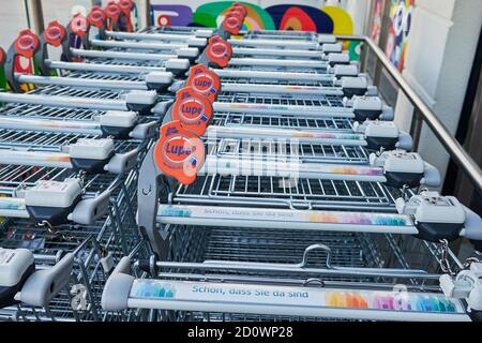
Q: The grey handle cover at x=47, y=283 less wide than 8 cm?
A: yes
